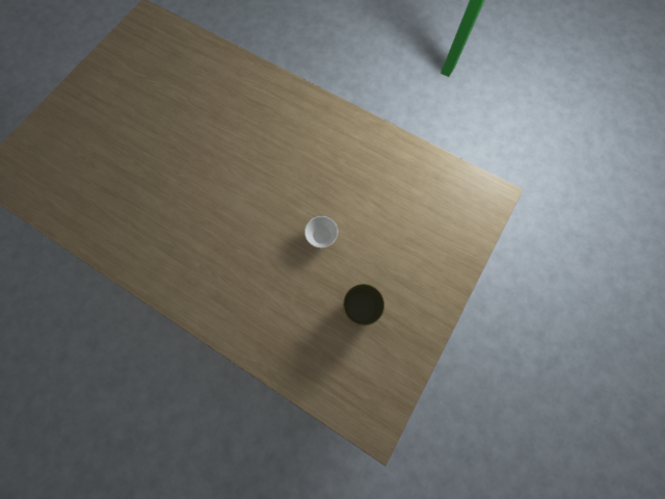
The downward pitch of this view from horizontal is 75 deg.
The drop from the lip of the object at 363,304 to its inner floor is 96 mm.
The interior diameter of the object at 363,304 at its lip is 121 mm.
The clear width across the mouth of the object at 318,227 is 109 mm.
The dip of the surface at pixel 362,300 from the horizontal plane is 0 deg.
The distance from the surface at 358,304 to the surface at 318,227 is 306 mm.
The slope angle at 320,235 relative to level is 1 deg.
